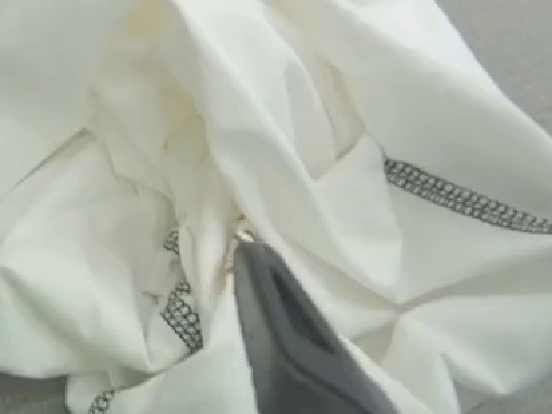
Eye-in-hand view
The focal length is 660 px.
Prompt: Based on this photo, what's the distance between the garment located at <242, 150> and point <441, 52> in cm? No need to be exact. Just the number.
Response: 6

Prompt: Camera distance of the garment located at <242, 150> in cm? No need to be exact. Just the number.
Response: 16

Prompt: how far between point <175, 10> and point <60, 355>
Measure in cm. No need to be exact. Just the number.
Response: 9

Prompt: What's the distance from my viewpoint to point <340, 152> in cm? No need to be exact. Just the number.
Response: 19

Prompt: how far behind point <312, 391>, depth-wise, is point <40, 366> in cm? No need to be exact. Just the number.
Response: 8

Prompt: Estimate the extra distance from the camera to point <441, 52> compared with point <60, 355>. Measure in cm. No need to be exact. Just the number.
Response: 3

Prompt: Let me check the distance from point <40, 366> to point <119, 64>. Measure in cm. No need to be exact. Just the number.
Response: 8

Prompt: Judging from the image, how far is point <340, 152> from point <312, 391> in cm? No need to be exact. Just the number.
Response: 12

